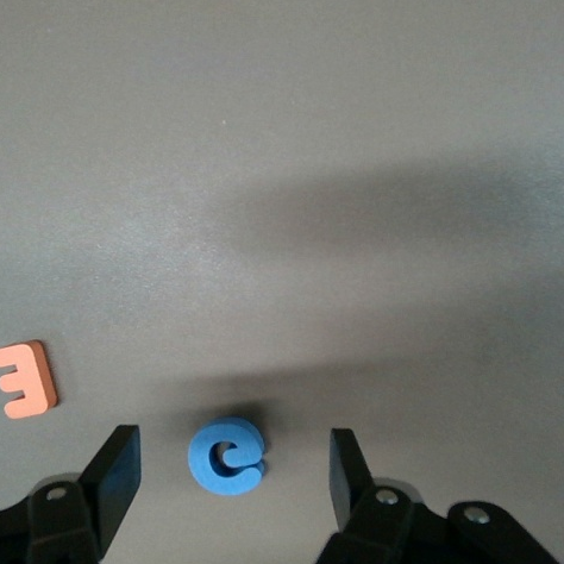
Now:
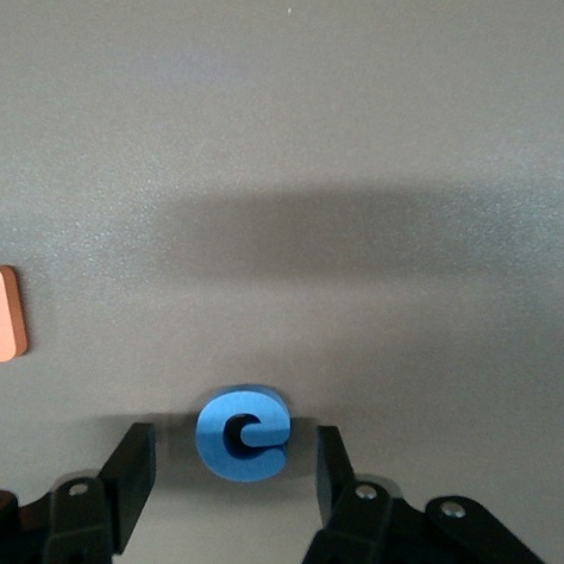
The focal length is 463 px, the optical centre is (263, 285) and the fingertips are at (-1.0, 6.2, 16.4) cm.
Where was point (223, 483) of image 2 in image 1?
[216, 496]
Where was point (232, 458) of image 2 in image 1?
[218, 476]
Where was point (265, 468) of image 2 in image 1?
[246, 483]
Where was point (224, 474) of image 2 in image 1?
[213, 489]
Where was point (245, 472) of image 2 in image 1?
[230, 487]
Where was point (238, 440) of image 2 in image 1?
[221, 462]
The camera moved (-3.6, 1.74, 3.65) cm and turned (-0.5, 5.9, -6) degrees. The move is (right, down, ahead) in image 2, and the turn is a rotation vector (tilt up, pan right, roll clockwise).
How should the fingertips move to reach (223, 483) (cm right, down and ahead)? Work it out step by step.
Match in image 1: (216, 496)
Lens distortion: small
Corrected for the turn = (216, 496) rotated by (0.5, -5.9, 6) degrees = (145, 486)
Parallax in x = 145 - 223 = -78 px
Pixels from centre = 145 - 263 = -118 px
Depth = (focal length · move right - pixels from centre · move ahead) / parallax = (463 · (-3.6) - (-118) · 3.65) / (-78) = (-1666.8 - (-430.7)) / (-78) = -1236.1 / (-78) = 15.8 cm
Right of the camera = (x - centre x) · depth / focal length = (223 - 263) · 15.8 / 463 = -1.4 cm
Down from the camera = (y - centre y) · depth / focal length = (483 - 285) · 15.8 / 463 = 6.8 cm
From the fingertips = (right, down, depth) - fingertips = (-1.4, 6.8, 15.8) - (-1.0, 6.2, 16.4) = (-0.4, 0.6, -0.6) cm
Would the fingertips close on that exact spot? yes
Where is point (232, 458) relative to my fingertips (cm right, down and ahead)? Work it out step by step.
Match in image 1: (218, 476)
Lens distortion: small
Corrected for the turn = (218, 476) rotated by (0.5, -5.9, 6) degrees = (150, 466)
Parallax in x = 150 - 232 = -82 px
Pixels from centre = 150 - 263 = -113 px
Depth = (focal length · move right - pixels from centre · move ahead) / parallax = (463 · (-3.6) - (-113) · 3.65) / (-82) = (-1666.8 - (-412.45)) / (-82) = -1254.35 / (-82) = 15.3 cm
Right of the camera = (x - centre x) · depth / focal length = (232 - 263) · 15.3 / 463 = -1.0 cm
Down from the camera = (y - centre y) · depth / focal length = (458 - 285) · 15.3 / 463 = 5.7 cm
From the fingertips = (right, down, depth) - fingertips = (-1.0, 5.7, 15.3) - (-1.0, 6.2, 16.4) = (0.0, -0.5, -1.1) cm
Would the fingertips close on that exact spot? yes
